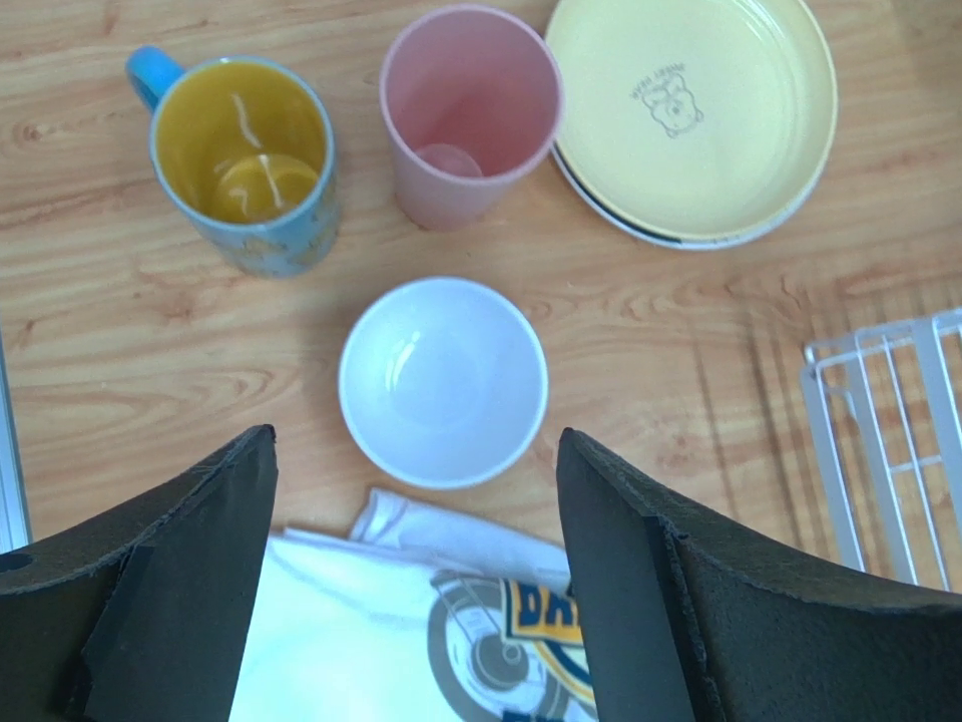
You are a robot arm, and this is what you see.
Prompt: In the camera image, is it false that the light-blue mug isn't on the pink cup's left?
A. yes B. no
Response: A. yes

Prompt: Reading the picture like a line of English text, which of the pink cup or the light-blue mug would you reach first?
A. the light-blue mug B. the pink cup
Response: A. the light-blue mug

